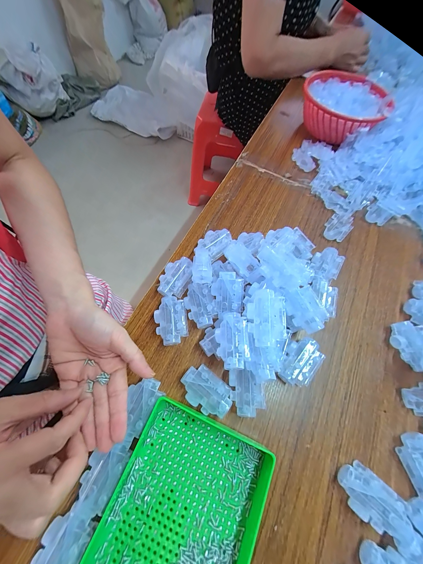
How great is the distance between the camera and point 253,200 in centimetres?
42.5

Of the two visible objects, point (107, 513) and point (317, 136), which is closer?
point (107, 513)

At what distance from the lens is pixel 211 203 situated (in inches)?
16.69

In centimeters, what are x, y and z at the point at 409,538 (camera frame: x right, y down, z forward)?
(20.6, 26.7, 21.4)

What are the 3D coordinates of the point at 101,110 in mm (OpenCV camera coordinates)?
(-747, -1165, 1405)

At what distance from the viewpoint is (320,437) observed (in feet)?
0.886

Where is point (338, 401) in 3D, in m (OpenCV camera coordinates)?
(0.177, 0.167, 0.288)

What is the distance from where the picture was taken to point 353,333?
1.073ft

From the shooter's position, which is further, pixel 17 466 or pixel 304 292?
pixel 304 292

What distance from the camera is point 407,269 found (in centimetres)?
37.6

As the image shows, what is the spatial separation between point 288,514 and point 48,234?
43.5 cm

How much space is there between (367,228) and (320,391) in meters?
0.325

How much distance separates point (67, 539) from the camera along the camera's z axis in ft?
0.675

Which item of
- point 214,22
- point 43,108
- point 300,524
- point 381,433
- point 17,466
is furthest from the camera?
point 43,108

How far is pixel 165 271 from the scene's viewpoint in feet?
1.124

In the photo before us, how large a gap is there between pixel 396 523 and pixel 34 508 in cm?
34.4

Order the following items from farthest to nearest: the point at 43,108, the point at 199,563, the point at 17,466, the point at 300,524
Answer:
the point at 43,108 → the point at 300,524 → the point at 199,563 → the point at 17,466

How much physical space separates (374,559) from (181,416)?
24.3 centimetres

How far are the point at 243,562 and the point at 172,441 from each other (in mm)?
129

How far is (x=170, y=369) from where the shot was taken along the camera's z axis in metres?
0.296

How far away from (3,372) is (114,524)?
224 mm

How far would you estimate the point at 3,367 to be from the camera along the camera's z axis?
26.7 centimetres

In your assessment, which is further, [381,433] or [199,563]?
[381,433]
